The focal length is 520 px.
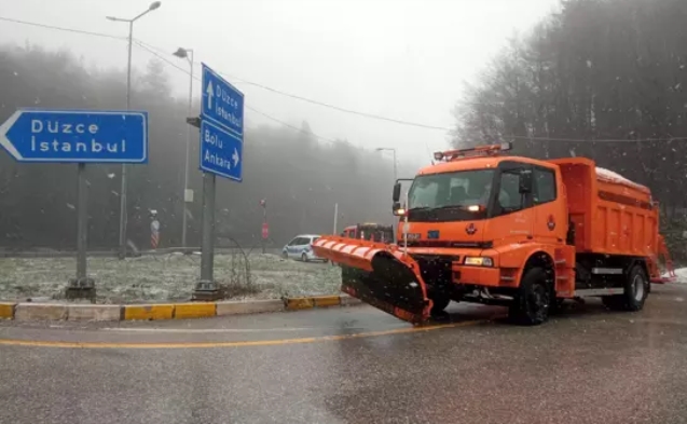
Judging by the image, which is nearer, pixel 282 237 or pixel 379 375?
pixel 379 375

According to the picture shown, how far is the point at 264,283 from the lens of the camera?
11453 mm

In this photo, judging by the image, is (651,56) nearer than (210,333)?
No

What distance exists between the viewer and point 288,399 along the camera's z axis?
13.6ft

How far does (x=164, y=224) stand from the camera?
51156mm

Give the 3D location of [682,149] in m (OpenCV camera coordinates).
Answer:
(21.85, -4.04, 33.81)

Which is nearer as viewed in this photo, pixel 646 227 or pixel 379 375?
pixel 379 375

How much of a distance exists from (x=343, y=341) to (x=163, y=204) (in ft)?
163

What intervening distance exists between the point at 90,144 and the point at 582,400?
8.16m

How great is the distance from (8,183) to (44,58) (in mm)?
15189

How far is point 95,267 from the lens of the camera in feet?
53.6

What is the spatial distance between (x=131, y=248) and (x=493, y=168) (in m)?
39.2

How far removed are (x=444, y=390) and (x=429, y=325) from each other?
339cm

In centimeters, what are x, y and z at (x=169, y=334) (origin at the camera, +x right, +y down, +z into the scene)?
(-217, 153, 654)

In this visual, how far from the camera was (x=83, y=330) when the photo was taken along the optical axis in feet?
21.9

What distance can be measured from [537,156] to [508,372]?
39.8 meters

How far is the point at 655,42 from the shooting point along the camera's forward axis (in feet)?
125

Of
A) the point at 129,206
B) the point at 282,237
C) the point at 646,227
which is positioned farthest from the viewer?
the point at 282,237

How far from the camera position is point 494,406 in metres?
4.13

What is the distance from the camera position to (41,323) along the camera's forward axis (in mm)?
7117

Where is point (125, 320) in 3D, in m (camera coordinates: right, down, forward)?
(-3.13, 1.56, 7.52)

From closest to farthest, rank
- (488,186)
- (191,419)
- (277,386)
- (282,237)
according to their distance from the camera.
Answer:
(191,419) < (277,386) < (488,186) < (282,237)

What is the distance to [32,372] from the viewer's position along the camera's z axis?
4.64 metres
